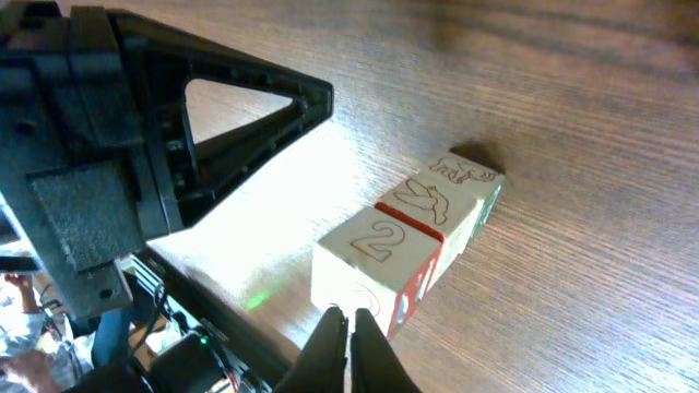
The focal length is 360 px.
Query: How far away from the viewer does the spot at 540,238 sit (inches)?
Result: 6.3in
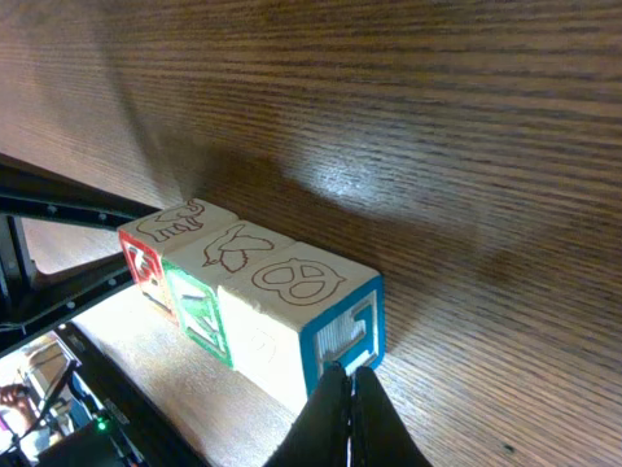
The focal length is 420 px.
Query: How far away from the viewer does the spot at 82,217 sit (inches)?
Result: 6.0in
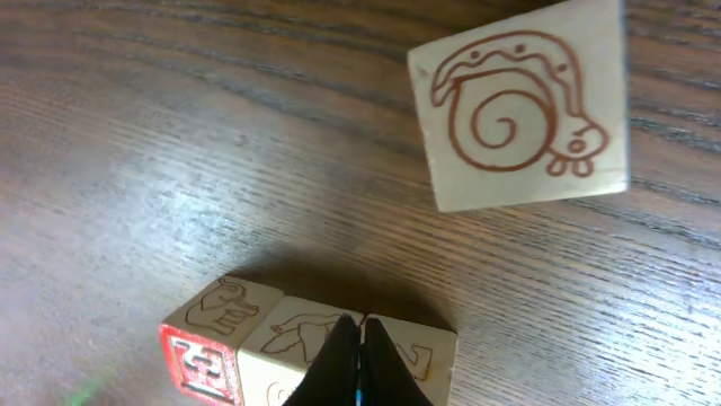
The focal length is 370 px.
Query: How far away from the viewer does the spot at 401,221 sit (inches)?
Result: 4.2in
